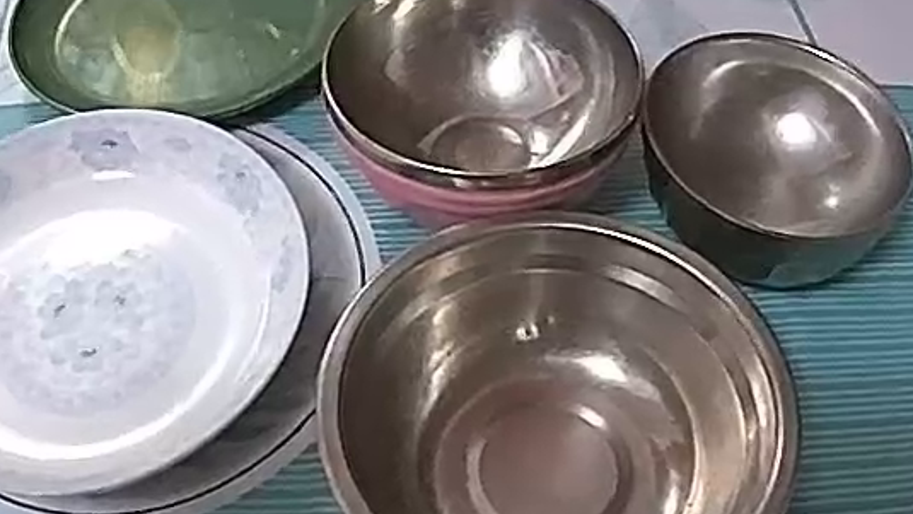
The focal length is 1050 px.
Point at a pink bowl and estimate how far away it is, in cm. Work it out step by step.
Position in the image: (480, 94)
Edge pixels: (333, 119), (640, 63)
Apparent size = sqrt((640 - 333)**2 + (119 - 63)**2) = 312 px
True size ~ 12.0 cm
Depth = focal length * true size / apparent size = 1050 * 12.0 / 312 = 40.4 cm
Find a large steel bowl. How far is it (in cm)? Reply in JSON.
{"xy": [558, 419], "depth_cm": 37.3}
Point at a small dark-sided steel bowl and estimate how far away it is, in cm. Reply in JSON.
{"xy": [780, 154], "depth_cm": 40.7}
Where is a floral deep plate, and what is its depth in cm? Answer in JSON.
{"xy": [87, 294], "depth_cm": 40.8}
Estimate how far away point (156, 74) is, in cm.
48.0
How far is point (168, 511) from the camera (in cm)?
35.6
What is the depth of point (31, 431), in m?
0.37
